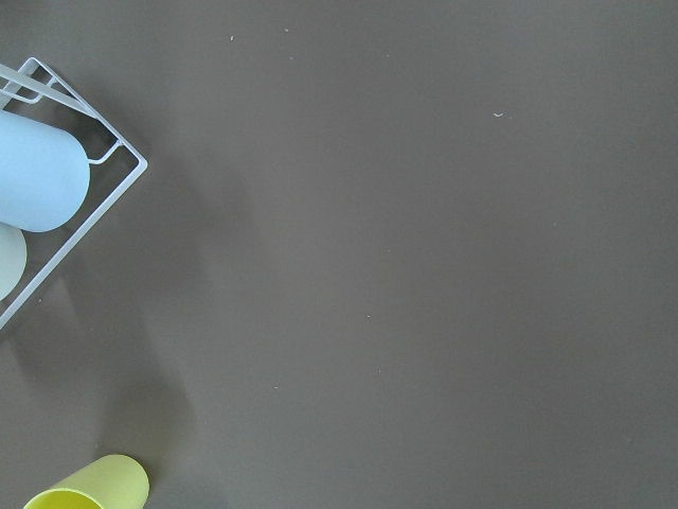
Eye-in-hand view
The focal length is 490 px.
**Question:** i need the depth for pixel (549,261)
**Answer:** 40.8 centimeters

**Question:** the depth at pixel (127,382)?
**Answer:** 42.3 centimeters

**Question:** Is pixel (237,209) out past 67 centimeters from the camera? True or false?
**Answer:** False

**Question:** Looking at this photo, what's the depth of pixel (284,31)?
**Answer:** 40.8 centimeters

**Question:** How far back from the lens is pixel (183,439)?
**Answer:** 42.3 centimeters

